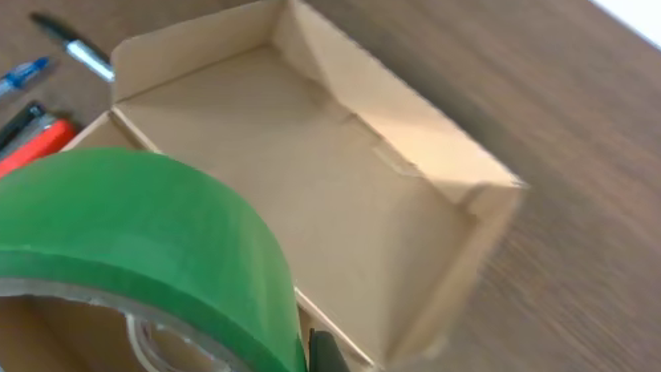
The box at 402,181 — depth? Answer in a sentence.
The box at 402,181 sits 28 cm from the camera.
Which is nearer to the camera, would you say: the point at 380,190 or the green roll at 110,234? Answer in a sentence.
Weighing the point at 380,190 against the green roll at 110,234 for camera distance, the nearer is the green roll at 110,234.
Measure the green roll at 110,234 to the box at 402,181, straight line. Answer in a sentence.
The real-world distance between the green roll at 110,234 and the box at 402,181 is approximately 22 cm.
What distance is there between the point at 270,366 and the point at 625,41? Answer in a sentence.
Going straight from the point at 270,366 to the point at 625,41 covers 43 cm.
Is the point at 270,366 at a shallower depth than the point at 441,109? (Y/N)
Y
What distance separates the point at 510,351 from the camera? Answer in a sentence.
Measured from the camera, the point at 510,351 is 30 cm away.
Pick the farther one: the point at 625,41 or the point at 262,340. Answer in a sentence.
Of the point at 625,41 and the point at 262,340, the more distant from the viewpoint is the point at 625,41.
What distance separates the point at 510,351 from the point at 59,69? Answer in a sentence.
The actual distance between the point at 510,351 and the point at 59,69 is close to 41 cm.
